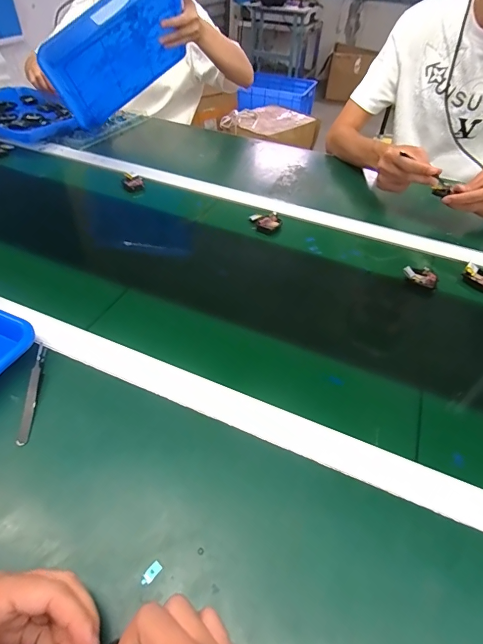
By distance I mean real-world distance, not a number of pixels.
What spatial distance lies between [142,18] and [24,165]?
1.300 ft

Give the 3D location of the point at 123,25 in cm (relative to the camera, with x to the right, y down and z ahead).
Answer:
(-21.8, -54.9, 69.4)

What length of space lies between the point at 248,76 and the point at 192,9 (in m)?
0.27

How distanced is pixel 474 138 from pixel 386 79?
0.760 feet

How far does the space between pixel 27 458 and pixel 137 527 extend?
0.418ft

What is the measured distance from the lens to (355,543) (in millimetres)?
323

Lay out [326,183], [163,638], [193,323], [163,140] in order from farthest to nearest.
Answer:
[163,140] → [326,183] → [193,323] → [163,638]

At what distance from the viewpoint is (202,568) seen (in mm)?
305

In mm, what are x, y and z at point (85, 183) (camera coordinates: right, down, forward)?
(-382, -341, 919)

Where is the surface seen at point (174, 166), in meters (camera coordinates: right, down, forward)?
(-0.196, -0.454, 1.093)

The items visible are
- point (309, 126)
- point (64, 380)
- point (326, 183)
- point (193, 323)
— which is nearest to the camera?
point (64, 380)

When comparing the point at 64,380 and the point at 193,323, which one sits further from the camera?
the point at 193,323

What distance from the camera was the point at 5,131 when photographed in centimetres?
85.5

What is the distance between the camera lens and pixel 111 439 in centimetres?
38.2

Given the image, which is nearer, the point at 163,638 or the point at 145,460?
the point at 163,638

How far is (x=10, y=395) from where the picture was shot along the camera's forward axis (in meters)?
0.40

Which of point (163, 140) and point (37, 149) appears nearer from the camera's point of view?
point (37, 149)

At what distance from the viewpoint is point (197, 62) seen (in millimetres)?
1061

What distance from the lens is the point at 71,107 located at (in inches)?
31.11

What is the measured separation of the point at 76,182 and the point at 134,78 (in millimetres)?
271

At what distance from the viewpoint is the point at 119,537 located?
1.049 feet

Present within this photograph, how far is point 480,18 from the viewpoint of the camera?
2.334 ft

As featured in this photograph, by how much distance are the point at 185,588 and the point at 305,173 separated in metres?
0.76
